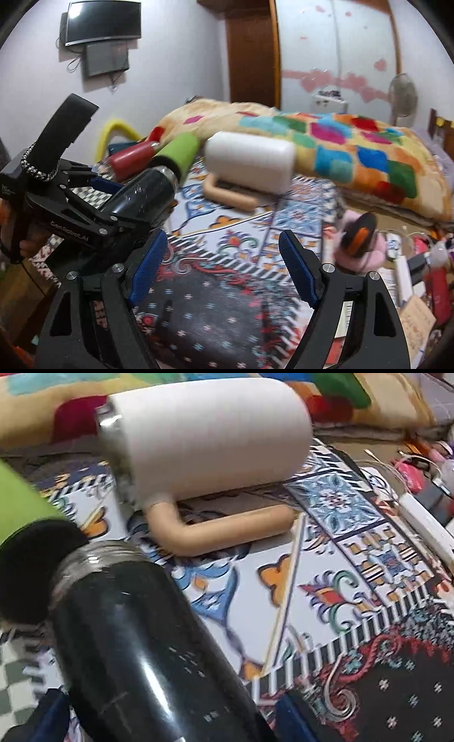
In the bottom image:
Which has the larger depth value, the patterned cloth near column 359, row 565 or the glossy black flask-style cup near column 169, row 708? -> patterned cloth
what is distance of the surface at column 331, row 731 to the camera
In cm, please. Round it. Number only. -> 8
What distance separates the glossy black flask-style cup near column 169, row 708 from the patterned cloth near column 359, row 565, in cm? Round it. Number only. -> 18
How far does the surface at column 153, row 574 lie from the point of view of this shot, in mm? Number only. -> 116
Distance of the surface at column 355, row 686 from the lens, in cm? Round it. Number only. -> 16
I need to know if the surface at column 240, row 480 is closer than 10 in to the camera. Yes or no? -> Yes.
